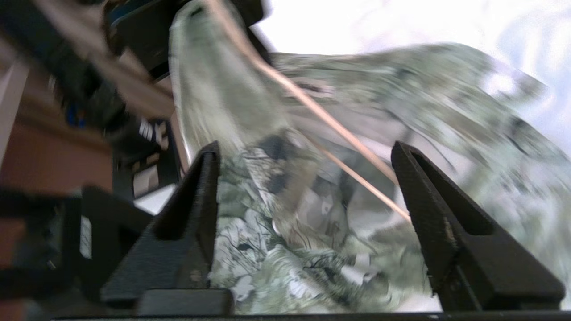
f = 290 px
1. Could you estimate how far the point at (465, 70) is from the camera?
34.6 centimeters from the camera.
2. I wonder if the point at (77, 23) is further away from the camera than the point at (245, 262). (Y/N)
Y.
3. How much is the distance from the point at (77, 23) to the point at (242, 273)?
The distance is about 123.4 centimeters.
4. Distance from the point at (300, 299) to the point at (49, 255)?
~23.5 centimeters
